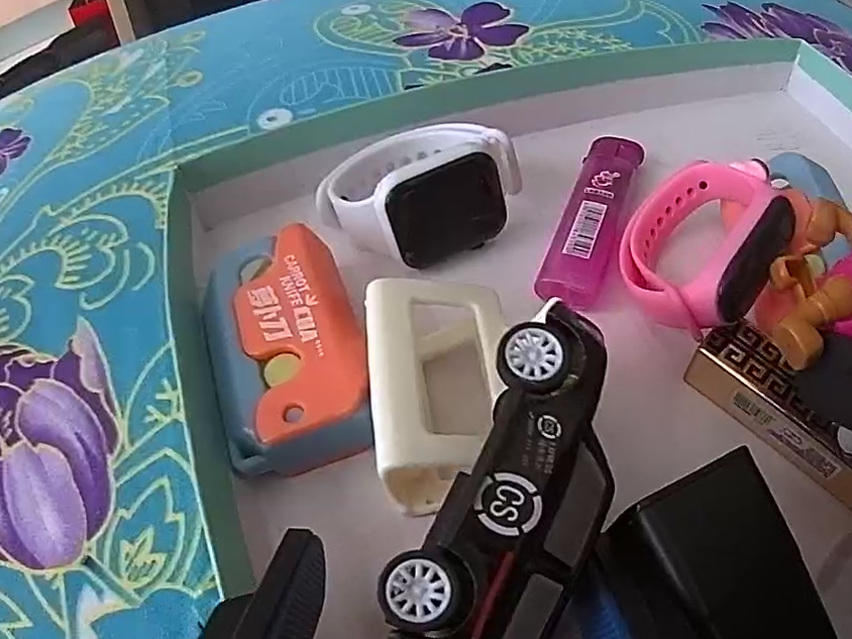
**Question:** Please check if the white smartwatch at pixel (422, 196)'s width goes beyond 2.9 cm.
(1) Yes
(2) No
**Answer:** 1

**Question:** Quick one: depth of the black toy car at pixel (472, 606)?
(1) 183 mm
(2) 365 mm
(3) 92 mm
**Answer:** 3

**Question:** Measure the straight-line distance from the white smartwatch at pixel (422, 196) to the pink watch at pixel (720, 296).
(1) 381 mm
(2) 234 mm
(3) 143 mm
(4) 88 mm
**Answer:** 4

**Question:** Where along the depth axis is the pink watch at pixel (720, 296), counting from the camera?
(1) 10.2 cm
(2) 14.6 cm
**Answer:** 2

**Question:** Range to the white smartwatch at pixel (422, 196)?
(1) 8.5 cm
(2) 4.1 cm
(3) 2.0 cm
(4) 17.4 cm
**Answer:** 4

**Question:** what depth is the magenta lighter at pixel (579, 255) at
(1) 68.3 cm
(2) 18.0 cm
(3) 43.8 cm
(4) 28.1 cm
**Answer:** 2

